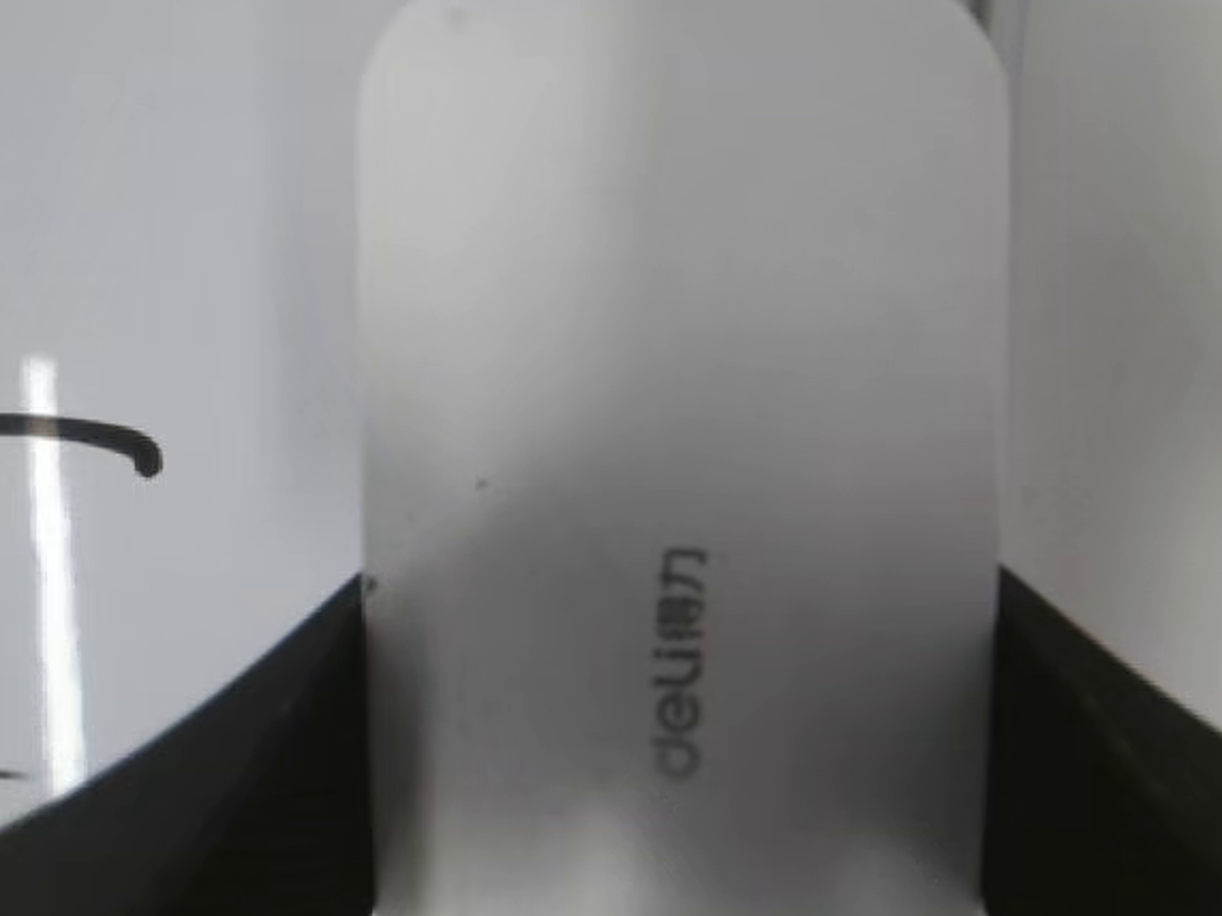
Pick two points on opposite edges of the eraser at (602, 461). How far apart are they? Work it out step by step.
Physical span ≈ 5.8 cm
Endpoints: (367, 461), (996, 461)
Span in pixels = 996 − 367 = 629 px
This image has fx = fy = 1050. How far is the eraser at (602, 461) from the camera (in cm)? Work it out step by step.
Depth = focal length × physical span / span in pixels = 1050 × 5.8 / 629 = 9.7 cm
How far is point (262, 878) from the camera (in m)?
0.077
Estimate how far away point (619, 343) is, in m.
0.094
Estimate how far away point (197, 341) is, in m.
0.165
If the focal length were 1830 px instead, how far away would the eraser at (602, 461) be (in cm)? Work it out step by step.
Depth = focal length × physical span / span in pixels = 1830 × 5.8 / 629 = 16.9 cm
